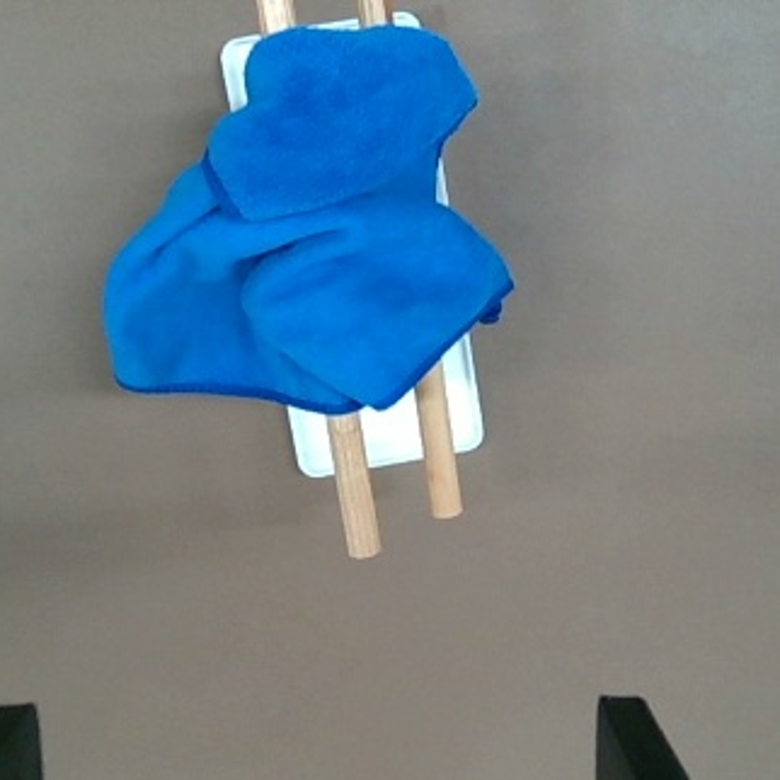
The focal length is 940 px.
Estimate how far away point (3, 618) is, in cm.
53.6
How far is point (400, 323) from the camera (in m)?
0.383
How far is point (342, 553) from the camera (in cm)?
54.3
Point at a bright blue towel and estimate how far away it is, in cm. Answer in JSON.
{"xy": [304, 277], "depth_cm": 37.5}
